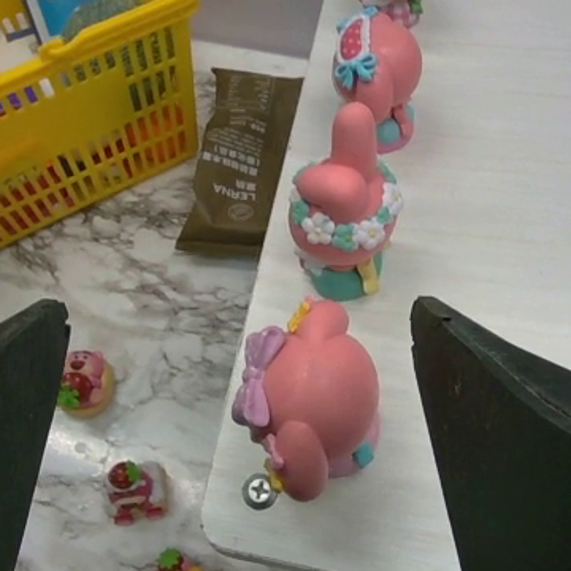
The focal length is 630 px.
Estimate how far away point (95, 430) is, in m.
0.590
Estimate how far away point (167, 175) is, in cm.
76.5
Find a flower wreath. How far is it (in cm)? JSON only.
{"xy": [357, 235], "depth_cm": 21.4}
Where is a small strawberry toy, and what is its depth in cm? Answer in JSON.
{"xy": [89, 378], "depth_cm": 57.9}
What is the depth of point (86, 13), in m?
0.621
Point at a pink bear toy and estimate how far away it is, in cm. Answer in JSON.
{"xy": [308, 397], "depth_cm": 17.4}
